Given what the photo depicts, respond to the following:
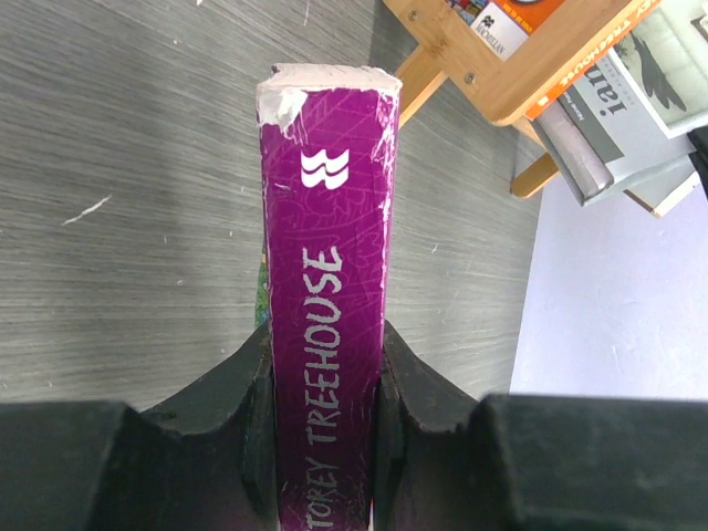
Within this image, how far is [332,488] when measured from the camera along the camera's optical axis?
4.14 inches

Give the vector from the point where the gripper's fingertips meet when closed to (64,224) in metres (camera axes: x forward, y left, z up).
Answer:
(0.055, 0.118, 0.037)

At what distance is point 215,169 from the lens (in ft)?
0.868

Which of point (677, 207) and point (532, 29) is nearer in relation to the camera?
point (532, 29)

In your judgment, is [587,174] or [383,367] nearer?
[383,367]

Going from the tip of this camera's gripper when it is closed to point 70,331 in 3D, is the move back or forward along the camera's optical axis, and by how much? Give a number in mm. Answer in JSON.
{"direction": "forward", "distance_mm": 62}

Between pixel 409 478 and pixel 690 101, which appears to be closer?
pixel 409 478

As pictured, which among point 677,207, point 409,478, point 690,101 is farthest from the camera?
point 677,207

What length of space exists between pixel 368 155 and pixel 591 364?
2.456ft

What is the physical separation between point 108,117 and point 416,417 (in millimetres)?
209

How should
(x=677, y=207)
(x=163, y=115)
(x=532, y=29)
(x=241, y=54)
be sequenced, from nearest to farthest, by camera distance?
(x=163, y=115), (x=241, y=54), (x=532, y=29), (x=677, y=207)

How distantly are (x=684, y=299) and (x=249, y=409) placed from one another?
0.749 meters

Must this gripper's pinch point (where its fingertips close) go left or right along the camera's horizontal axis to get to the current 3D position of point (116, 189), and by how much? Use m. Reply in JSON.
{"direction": "left", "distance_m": 0.103}

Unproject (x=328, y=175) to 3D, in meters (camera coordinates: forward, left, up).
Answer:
(0.080, 0.004, 0.015)

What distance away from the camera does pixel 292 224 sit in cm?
8.3

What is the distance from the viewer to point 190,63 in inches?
9.59

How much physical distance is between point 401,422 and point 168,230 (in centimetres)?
20.7

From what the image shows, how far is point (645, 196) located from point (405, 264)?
278mm

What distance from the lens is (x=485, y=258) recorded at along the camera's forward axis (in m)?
0.603

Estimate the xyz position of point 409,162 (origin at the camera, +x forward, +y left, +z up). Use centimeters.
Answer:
(42.9, -4.9, 9.2)

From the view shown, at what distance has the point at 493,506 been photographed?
3.7 centimetres

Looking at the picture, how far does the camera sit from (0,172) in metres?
0.182

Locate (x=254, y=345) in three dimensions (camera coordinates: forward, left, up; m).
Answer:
(0.111, 0.023, -0.019)

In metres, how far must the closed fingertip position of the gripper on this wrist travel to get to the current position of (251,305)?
0.161

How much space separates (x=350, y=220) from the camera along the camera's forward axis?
0.083m

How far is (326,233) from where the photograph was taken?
0.084 metres

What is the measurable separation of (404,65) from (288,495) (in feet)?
1.017
